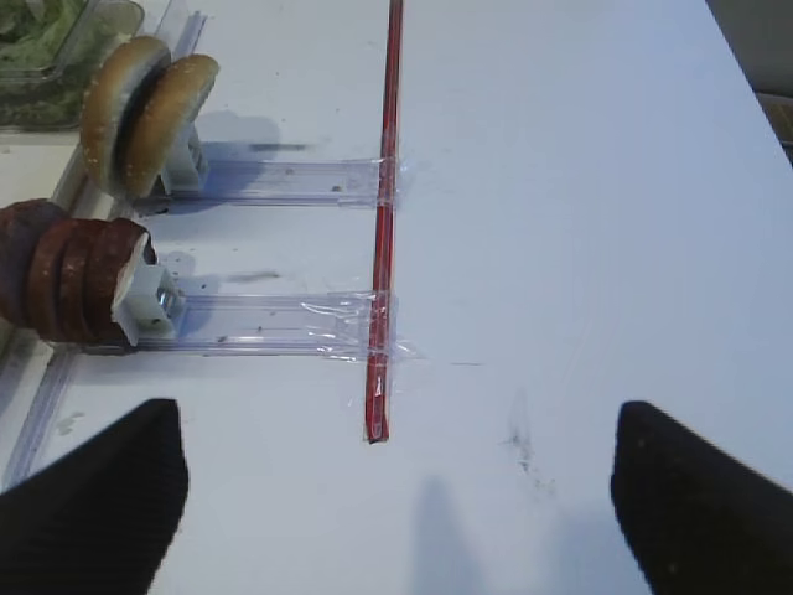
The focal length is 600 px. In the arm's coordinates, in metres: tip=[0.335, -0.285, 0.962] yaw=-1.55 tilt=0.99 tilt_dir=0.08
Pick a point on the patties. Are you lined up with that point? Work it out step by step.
Patties: at (67, 289)
Spot straight below the gripper: (430, 584)
Error right in the picture ≈ -0.163 m
Error up in the picture ≈ 0.116 m
Picture right, in the arm's axes = (cos(yaw), sin(yaw)) = (cos(-1.55), sin(-1.55)) = (0.021, -1.000)
Picture up, in the arm's axes = (-sin(yaw), cos(yaw)) = (1.000, 0.021)
Move = error right · picture right + error up · picture up = -0.163 · (0.021, -1.000) + 0.116 · (1.000, 0.021) = (0.113, 0.165) m
Goal = tip + move = (0.335, -0.285) + (0.113, 0.165) = (0.448, -0.120) m
Distance to move = √(0.113² + 0.165²) = 0.200 m
Lined up (within 0.02 m)? 0.200 ≥ 0.02, so no
